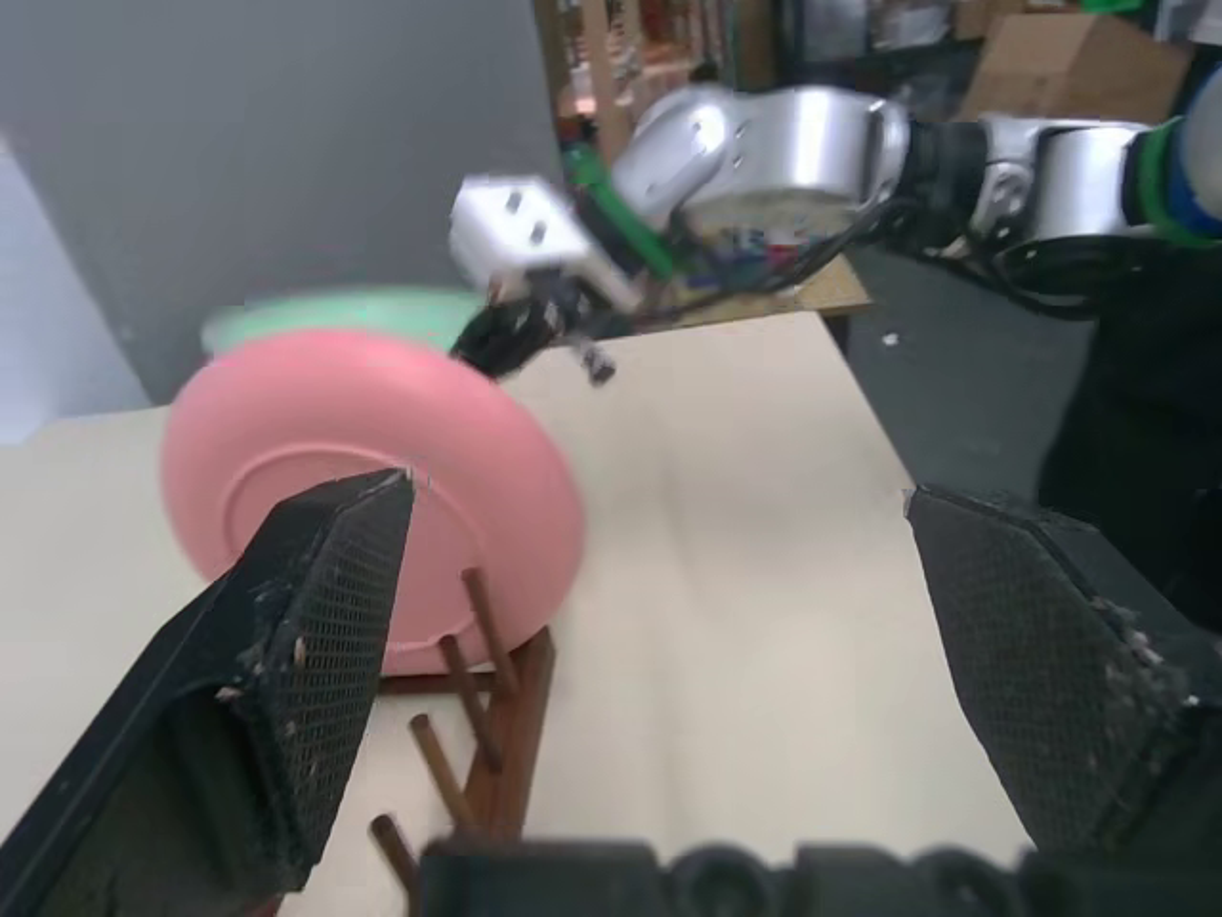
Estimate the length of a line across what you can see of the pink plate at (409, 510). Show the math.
Physical size ≈ 16.3 cm
Opposite edges: (183, 389), (563, 593)
Size in the image = √((563 − 183)² + (593 − 389)²) = 431 px
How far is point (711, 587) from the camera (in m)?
0.413
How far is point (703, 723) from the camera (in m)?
0.341
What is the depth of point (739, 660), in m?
0.368
